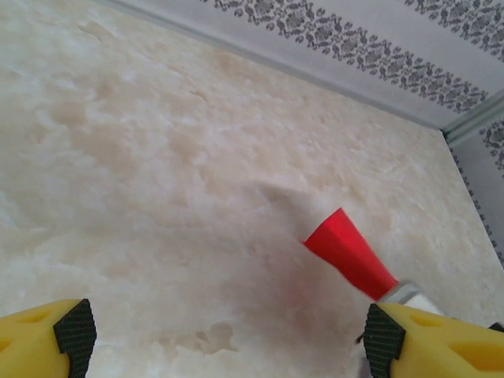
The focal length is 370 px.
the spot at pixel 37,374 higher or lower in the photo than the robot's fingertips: lower
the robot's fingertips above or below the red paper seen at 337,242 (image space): below
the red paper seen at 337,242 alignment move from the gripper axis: 4.1 inches to the right, 5.3 inches down
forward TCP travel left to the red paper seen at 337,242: 8.9 inches
